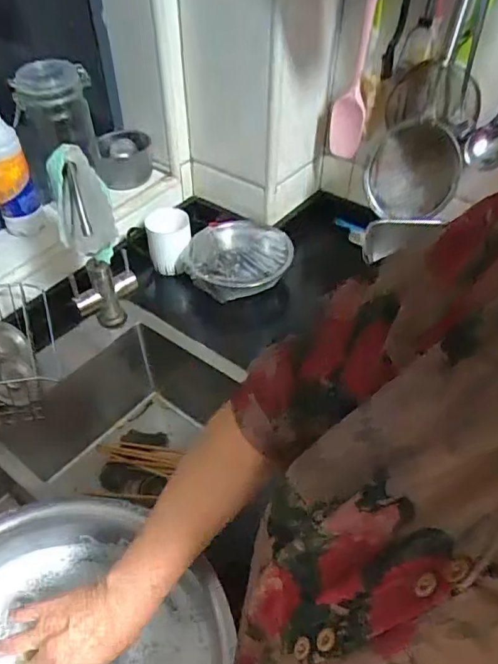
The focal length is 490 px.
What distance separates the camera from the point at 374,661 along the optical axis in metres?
0.20

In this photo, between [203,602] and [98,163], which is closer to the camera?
[203,602]

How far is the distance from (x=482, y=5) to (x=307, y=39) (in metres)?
0.23

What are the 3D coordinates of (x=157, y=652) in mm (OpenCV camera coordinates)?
(-90, 315, 418)

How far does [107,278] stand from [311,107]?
446 millimetres

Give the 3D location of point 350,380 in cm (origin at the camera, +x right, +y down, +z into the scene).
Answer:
(6.7, 3.7, 33.7)

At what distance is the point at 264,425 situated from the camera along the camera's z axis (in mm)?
377

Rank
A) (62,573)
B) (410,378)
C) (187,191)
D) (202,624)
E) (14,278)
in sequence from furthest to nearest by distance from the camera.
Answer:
(187,191), (14,278), (62,573), (202,624), (410,378)

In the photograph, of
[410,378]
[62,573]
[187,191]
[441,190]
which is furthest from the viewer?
[187,191]

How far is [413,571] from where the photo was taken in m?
0.22

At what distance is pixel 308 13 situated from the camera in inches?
32.74

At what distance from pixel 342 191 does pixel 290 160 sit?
0.474 ft

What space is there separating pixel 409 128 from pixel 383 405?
0.67 m

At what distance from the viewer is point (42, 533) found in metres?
0.49

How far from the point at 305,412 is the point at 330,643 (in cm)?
16.3

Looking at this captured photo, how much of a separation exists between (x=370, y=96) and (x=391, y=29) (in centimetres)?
8.2

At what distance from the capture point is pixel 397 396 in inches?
10.50

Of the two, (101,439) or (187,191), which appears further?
(187,191)

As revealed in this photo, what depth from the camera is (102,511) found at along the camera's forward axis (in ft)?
1.59

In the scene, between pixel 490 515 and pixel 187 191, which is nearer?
pixel 490 515

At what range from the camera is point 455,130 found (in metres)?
0.84

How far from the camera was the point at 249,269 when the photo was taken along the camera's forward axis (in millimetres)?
882

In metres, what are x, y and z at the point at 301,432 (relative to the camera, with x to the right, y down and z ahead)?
(0.039, 0.078, 0.364)
